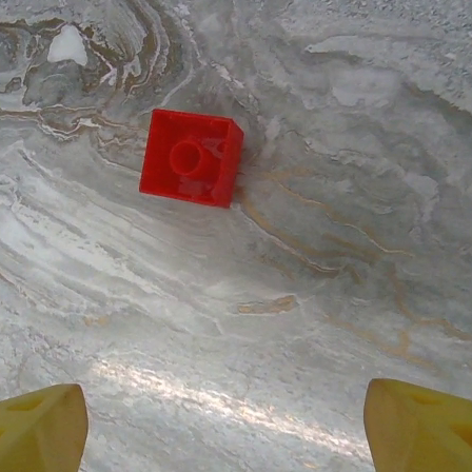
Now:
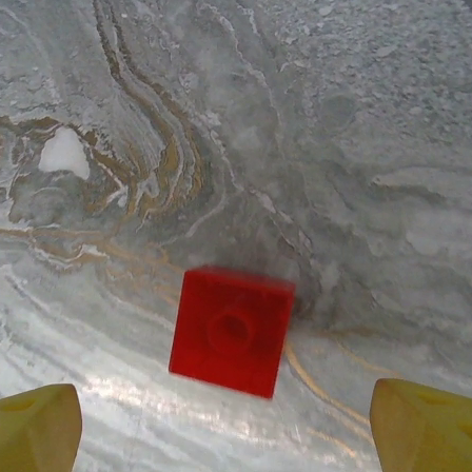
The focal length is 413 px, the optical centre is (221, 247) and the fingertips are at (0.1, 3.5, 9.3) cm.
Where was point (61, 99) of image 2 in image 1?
[66, 2]
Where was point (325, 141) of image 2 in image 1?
[269, 21]
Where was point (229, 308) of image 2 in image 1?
[186, 137]
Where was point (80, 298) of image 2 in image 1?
[77, 163]
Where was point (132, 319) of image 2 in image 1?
[117, 177]
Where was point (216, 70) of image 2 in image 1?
out of view
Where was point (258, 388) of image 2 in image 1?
[212, 199]
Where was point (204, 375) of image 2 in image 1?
[167, 192]
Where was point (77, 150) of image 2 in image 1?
[78, 42]
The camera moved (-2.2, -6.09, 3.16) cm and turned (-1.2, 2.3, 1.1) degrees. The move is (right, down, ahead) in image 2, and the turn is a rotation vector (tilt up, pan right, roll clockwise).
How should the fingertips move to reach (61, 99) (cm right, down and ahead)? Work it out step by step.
In image 1: (66, 2)
Lens distortion: small
Corrected for the turn = (66, 2) rotated by (1.2, -2.3, -1.1) degrees = (40, -11)
Shift in y = -11 - 99 = -110 px
Pixels from centre = -11 - 247 = -258 px
Depth = (focal length * move down - pixels from centre * move ahead) / shift = (413 * (-6.09) - (-258) * 3.16) / (-110) = (-2515.17 - (-815.28)) / (-110) = -1699.89 / (-110) = 15.5 cm
Right of the camera = (x - centre x) * depth / focal length = (61 - 221) * 15.5 / 413 = -6.0 cm
Down from the camera = (y - centre y) * depth / focal length = (99 - 247) * 15.5 / 413 = -5.6 cm
From the fingertips = (right, down, depth) - fingertips = (-6.0, -5.6, 15.5) - (0.1, 3.5, 9.3) = (-6.1, -9.1, 6.2) cm
Between the fingers? no
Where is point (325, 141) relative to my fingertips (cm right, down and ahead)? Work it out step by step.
In image 1: (269, 21)
Lens distortion: small
Corrected for the turn = (269, 21) rotated by (1.2, -2.3, -1.1) degrees = (248, 10)
Shift in y = 10 - 141 = -131 px
Pixels from centre = 10 - 247 = -237 px
Depth = (focal length * move down - pixels from centre * move ahead) / shift = (413 * (-6.09) - (-237) * 3.16) / (-131) = (-2515.17 - (-748.92)) / (-131) = -1766.25 / (-131) = 13.5 cm
Right of the camera = (x - centre x) * depth / focal length = (325 - 221) * 13.5 / 413 = 3.4 cm
Down from the camera = (y - centre y) * depth / focal length = (141 - 247) * 13.5 / 413 = -3.5 cm
From the fingertips = (right, down, depth) - fingertips = (3.4, -3.5, 13.5) - (0.1, 3.5, 9.3) = (3.3, -7.0, 4.2) cm
Between the fingers? no
